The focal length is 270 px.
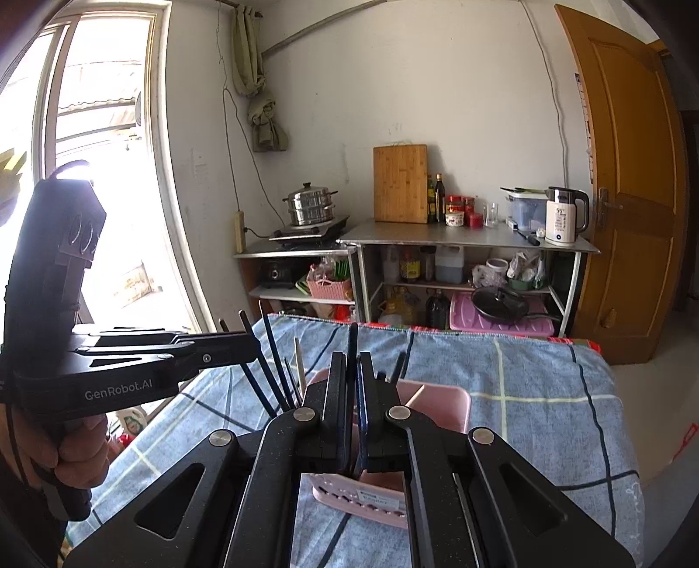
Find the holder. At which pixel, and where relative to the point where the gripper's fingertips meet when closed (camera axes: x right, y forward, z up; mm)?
(441, 404), offset (85, 90, -65)

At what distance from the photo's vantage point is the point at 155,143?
3.024 ft

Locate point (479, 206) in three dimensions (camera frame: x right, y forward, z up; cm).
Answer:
(72.1, 129.2, 47.6)

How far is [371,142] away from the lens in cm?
136.9

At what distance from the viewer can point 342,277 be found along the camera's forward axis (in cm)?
130.9

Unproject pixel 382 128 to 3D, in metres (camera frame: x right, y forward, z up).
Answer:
(0.198, 1.311, 0.933)

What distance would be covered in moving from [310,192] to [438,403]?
1.277 m

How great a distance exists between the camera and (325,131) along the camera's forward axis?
1424 millimetres

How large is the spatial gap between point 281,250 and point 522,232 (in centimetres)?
119.1

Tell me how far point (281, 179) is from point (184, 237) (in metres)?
0.793

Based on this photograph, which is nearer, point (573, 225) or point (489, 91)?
point (573, 225)

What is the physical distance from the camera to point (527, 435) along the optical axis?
0.859 feet

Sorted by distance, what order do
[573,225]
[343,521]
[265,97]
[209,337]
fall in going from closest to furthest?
[209,337], [343,521], [573,225], [265,97]

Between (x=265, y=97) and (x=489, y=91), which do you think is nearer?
(x=489, y=91)

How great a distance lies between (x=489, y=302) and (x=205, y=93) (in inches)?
72.65

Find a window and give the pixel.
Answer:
[88, 175]

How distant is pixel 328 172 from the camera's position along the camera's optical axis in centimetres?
153.9

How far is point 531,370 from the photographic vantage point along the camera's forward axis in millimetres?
364

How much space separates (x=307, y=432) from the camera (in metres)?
0.072
